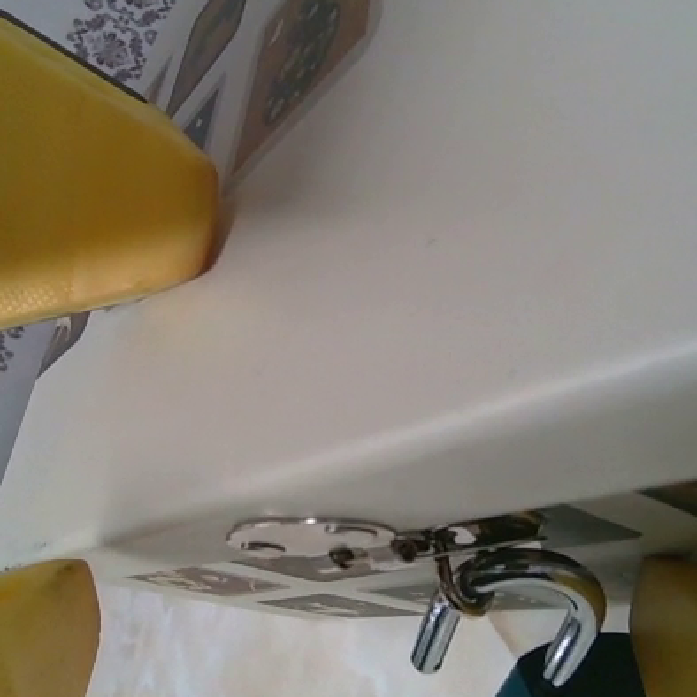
In the plane at right angles to the fingers, the tool must move to align with the hasp @ (326,533) by 0.2 inches left and 1.0 inches up.
With respect to the gripper tips, the lateral displacement of the box @ (591,218) is 0.5 inches right.
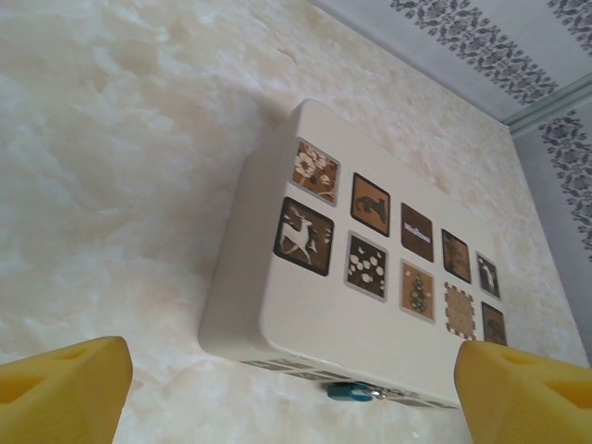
In the plane at right angles to the fingers, the tool must move to align with the small blue padlock @ (350,392) by 1.7 inches right and 6.0 inches down.
With respect to the gripper tips, the lateral displacement of the cream box @ (370,333) is 1.9 inches right.
